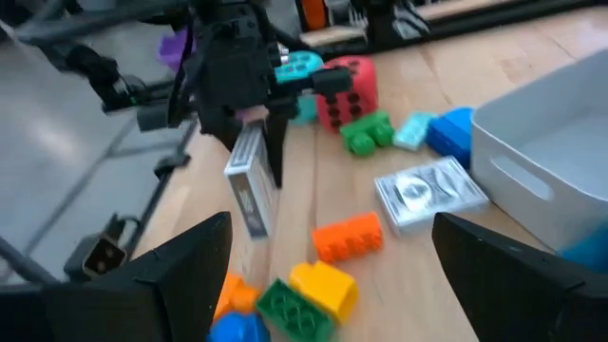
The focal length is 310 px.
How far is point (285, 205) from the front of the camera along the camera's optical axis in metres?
0.371

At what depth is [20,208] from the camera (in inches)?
83.29

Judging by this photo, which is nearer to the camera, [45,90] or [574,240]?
[574,240]

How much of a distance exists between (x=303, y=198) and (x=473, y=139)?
0.629ft

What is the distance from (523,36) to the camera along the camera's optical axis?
50.6 cm

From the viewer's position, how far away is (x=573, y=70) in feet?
1.000

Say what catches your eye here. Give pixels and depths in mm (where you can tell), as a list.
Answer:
- red die (347, 90)
- green brick (366, 134): 392 mm

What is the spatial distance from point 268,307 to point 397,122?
11.68 inches

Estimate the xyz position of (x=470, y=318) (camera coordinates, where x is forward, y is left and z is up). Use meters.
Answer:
(0.088, -0.047, -0.042)

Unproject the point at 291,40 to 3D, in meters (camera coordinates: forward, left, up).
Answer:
(0.584, 0.029, 0.253)

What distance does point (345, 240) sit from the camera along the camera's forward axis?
284 mm

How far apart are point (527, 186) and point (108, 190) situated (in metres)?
2.304

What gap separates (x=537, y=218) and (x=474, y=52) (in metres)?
0.356

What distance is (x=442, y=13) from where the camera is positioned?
1.996 ft

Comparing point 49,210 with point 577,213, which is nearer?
point 577,213

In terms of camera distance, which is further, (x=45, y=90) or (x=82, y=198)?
(x=45, y=90)

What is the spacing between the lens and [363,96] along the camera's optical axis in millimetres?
391

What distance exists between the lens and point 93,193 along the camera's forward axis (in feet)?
6.665
